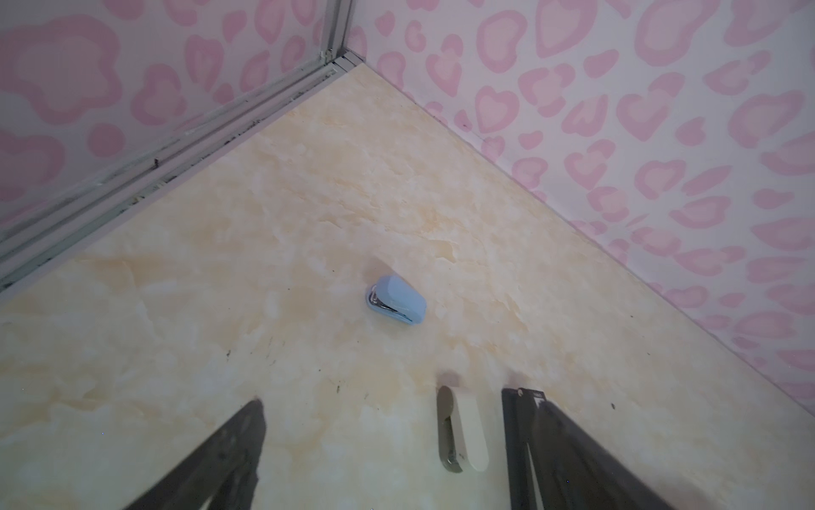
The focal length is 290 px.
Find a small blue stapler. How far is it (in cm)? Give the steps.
Location: (392, 298)
Endpoints: (370, 287), (425, 308)
Size in the image = √((425 − 370)² + (308 − 287)²) = 59 px
Physical size ≈ 6.0 cm
Distance from the camera = focal length × physical size ÷ size in the image = 290 × 6.0 ÷ 59 = 29.5 cm
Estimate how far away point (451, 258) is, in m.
0.37
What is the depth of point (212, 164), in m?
0.30
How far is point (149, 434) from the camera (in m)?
0.20
